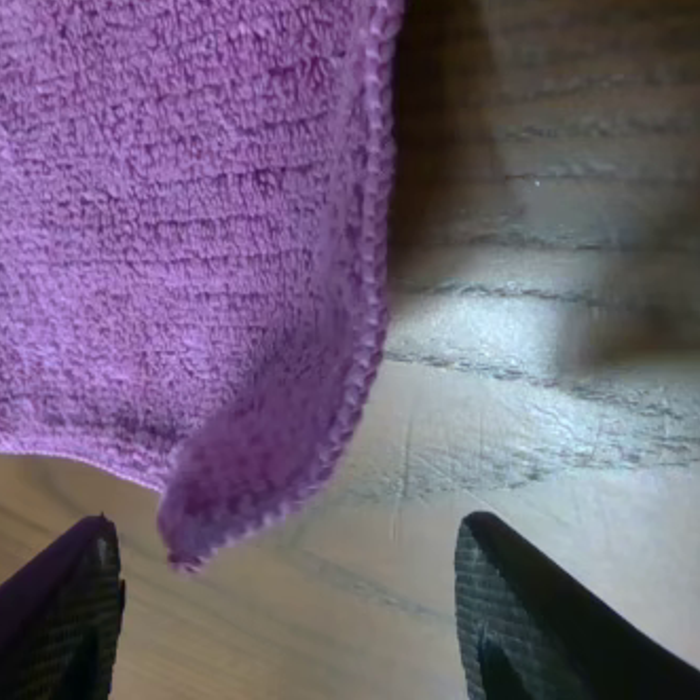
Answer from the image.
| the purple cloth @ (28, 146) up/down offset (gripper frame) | 4 cm up |
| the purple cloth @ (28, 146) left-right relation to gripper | Left |
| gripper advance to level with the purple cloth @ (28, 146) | 7 cm |
